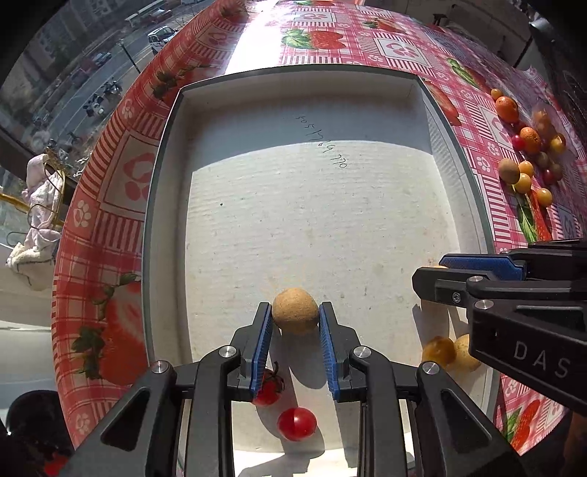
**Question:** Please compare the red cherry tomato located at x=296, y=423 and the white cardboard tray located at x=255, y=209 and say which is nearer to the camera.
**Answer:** the red cherry tomato

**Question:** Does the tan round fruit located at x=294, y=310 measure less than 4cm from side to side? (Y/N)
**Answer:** Y

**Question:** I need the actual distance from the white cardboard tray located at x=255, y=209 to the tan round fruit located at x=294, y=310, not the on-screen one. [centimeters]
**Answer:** 7.1cm

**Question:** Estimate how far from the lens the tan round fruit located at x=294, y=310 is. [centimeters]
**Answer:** 10.9cm

